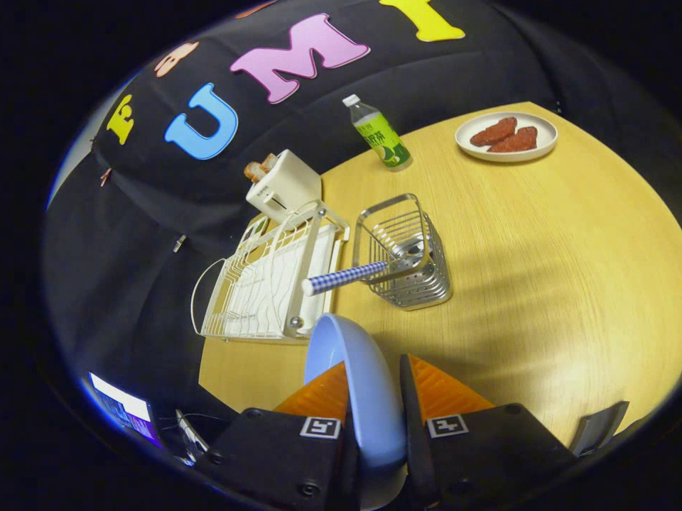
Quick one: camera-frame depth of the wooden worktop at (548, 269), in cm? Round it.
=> Approx. 17 cm
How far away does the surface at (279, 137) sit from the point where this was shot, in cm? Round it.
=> Approx. 66 cm
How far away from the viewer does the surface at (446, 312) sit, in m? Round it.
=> Approx. 0.23 m
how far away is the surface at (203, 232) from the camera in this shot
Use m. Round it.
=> Approx. 1.05 m
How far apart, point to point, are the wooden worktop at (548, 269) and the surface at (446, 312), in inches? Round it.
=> Approx. 5 in
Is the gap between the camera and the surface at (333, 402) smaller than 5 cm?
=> No
